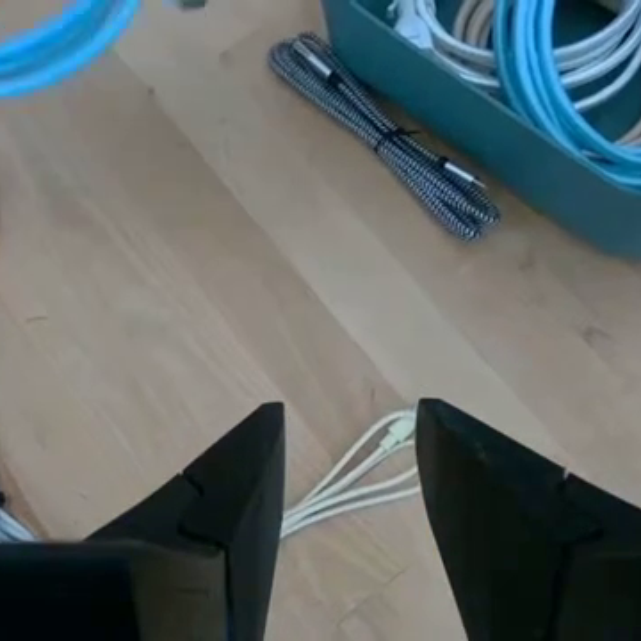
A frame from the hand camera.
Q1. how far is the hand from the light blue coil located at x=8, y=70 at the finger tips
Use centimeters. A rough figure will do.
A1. 24 cm.

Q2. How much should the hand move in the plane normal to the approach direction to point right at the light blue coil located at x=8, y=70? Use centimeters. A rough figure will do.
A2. Left 14 cm, up 7 cm.

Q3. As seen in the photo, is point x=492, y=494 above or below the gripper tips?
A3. Below.

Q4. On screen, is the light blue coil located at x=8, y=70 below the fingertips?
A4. No.

